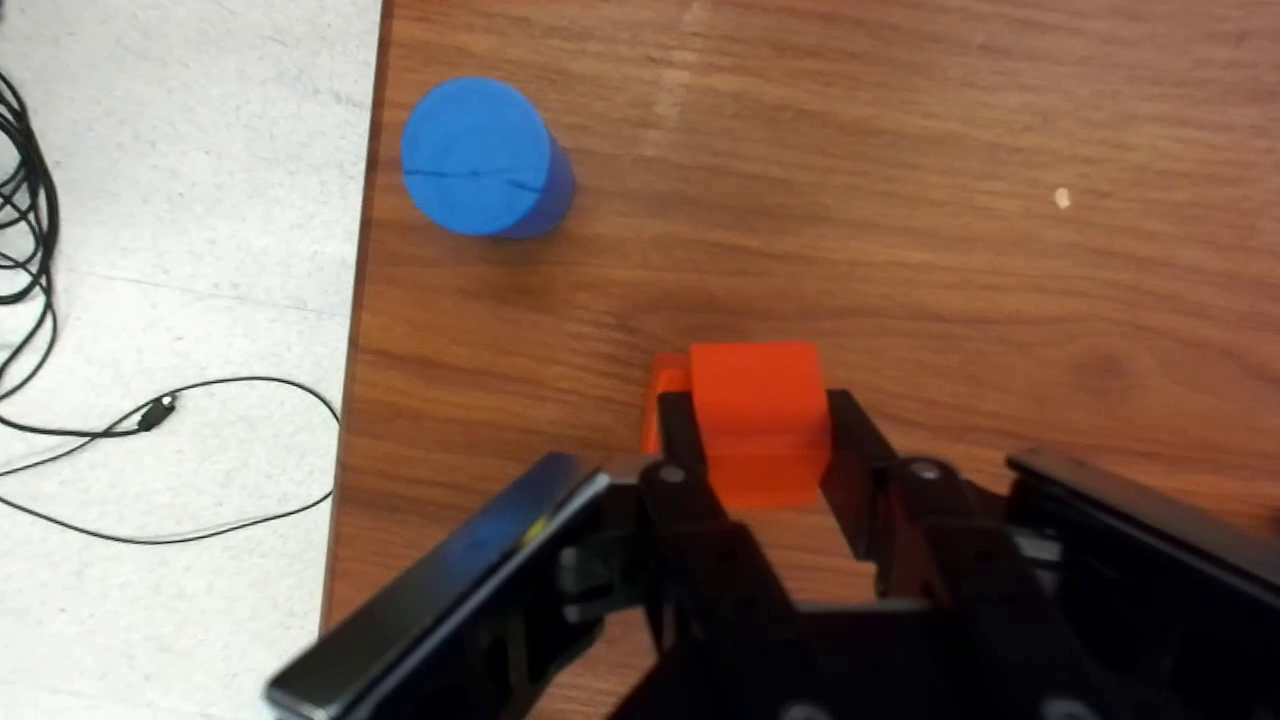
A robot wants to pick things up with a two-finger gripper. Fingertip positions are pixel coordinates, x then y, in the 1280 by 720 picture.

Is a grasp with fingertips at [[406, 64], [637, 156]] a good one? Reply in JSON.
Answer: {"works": true}

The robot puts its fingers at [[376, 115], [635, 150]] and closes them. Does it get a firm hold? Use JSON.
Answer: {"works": true}

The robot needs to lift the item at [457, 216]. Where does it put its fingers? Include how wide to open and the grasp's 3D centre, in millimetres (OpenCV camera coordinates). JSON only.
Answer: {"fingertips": [[457, 272], [551, 64]], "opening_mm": 53, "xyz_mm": [-32, -45, 172]}

